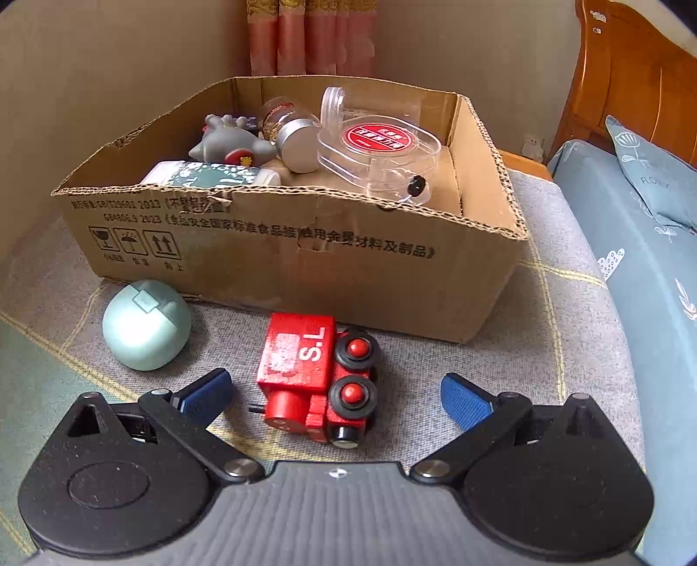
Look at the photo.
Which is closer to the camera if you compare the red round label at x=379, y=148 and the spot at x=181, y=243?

The spot at x=181, y=243

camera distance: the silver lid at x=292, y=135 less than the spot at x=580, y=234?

Yes

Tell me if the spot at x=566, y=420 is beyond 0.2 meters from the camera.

No

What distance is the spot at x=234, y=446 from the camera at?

0.131 meters

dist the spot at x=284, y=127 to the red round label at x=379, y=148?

0.082 meters

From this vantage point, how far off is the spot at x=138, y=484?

0.044 meters

